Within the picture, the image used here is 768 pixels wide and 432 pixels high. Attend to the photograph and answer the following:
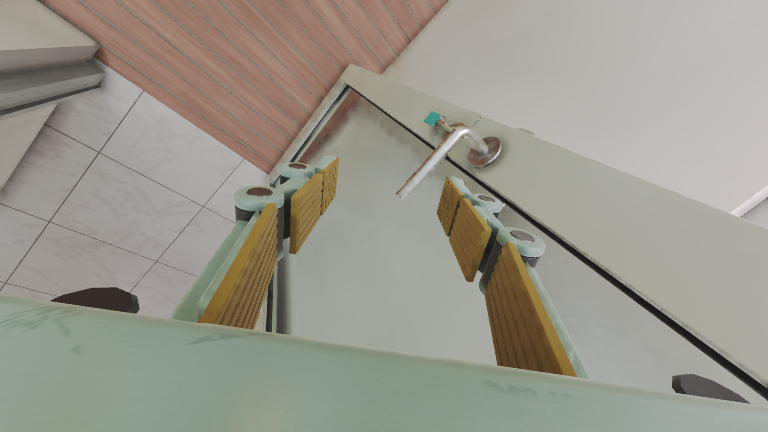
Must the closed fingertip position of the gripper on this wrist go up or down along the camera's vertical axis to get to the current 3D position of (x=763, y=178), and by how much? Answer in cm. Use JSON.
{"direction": "up", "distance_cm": 2.3}

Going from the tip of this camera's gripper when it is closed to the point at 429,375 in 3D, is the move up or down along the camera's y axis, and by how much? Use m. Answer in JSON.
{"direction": "down", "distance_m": 0.032}

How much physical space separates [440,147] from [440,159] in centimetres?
1.4

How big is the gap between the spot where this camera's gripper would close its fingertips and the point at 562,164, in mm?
199

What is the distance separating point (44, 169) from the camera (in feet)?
3.445

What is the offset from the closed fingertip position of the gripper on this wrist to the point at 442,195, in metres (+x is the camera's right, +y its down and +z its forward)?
(0.042, -0.002, 0.017)

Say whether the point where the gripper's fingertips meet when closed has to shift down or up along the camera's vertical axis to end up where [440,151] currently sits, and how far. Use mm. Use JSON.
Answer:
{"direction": "up", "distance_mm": 64}

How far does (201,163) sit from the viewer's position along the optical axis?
120.4cm

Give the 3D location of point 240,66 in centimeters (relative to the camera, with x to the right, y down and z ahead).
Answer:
(-55.7, -58.0, 106.5)

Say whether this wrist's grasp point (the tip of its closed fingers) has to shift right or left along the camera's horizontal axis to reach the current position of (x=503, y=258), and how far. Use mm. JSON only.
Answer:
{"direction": "right", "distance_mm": 49}

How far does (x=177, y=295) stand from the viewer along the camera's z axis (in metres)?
1.516

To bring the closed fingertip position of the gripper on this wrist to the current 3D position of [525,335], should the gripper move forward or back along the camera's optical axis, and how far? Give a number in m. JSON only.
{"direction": "back", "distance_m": 0.117}

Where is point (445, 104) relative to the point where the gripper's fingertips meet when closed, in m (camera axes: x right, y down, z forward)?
(0.105, -0.183, 0.288)

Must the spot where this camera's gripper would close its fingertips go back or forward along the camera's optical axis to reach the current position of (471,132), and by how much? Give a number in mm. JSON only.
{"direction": "forward", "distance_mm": 131}

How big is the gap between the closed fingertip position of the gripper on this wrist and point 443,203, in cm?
4.3

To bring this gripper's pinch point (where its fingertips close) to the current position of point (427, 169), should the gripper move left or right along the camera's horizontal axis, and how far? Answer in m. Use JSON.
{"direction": "right", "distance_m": 0.050}

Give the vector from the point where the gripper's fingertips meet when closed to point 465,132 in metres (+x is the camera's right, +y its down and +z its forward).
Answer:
(0.094, -0.085, 0.128)

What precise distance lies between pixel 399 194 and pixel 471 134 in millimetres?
113

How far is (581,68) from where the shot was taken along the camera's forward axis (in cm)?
49.9

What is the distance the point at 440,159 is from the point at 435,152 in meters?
0.011
